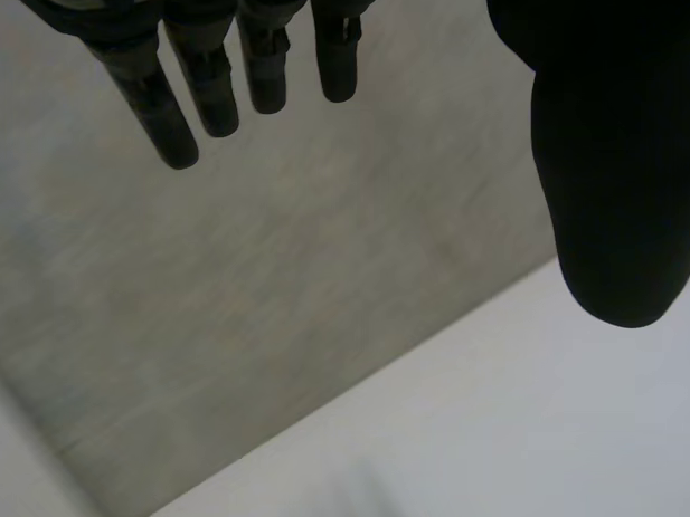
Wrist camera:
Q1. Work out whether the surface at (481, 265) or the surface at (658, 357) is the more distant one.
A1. surface at (481, 265)

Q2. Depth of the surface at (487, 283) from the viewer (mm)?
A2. 692

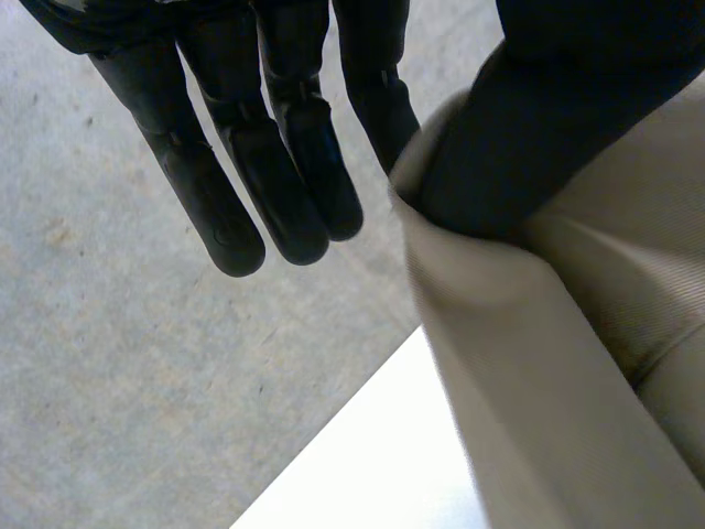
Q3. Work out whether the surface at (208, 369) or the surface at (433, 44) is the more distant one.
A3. surface at (433, 44)

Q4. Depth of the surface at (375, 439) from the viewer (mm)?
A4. 471

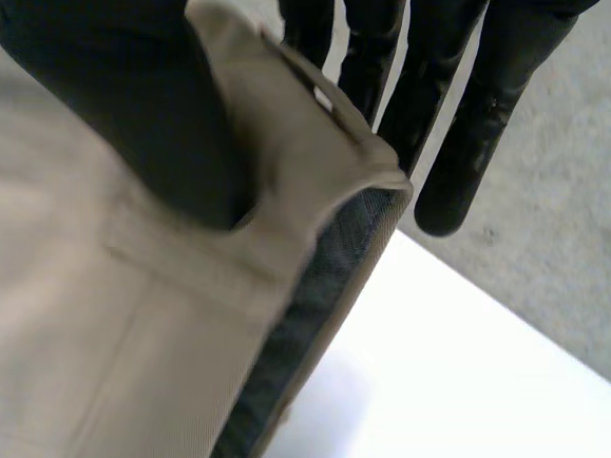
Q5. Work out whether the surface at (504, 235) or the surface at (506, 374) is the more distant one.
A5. surface at (504, 235)

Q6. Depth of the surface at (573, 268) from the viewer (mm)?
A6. 540

